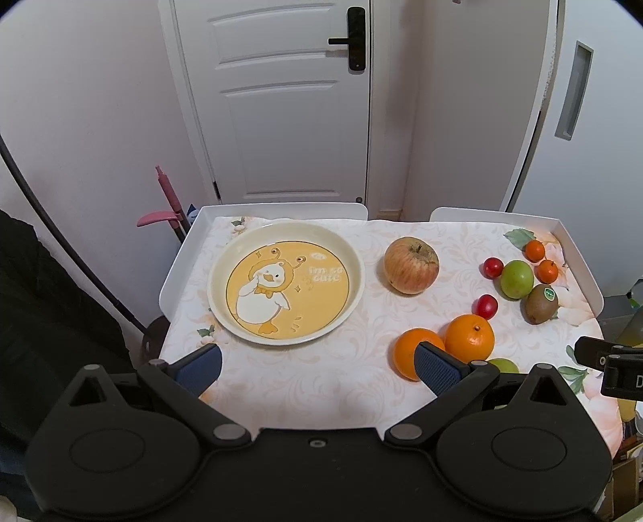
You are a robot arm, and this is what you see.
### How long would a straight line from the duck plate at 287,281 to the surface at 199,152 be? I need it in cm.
118.2 cm

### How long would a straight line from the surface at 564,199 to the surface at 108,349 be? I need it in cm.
108.0 cm

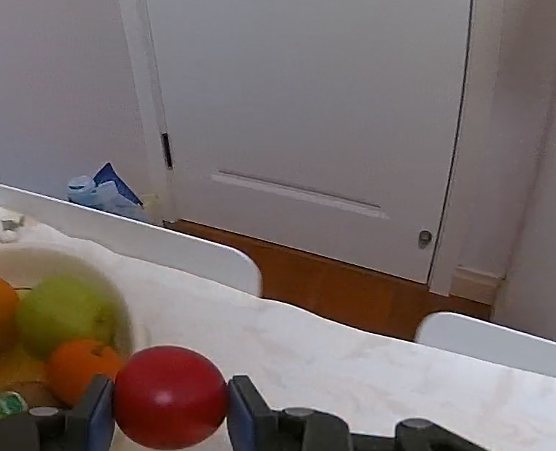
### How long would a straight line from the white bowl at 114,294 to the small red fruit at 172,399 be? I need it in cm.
19.6 cm

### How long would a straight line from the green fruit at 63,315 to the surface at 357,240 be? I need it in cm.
120.5 cm

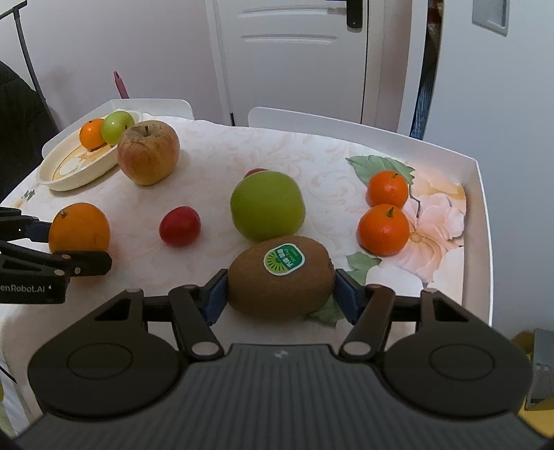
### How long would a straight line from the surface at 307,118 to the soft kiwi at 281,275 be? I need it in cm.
20.9 cm

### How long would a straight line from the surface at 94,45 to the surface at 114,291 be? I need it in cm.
100.2 cm

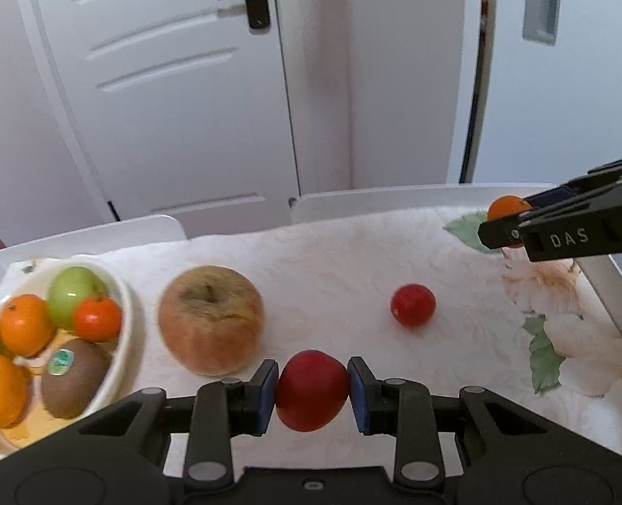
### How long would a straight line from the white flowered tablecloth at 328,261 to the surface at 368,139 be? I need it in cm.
65.9 cm

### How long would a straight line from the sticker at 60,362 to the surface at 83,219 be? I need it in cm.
122.8 cm

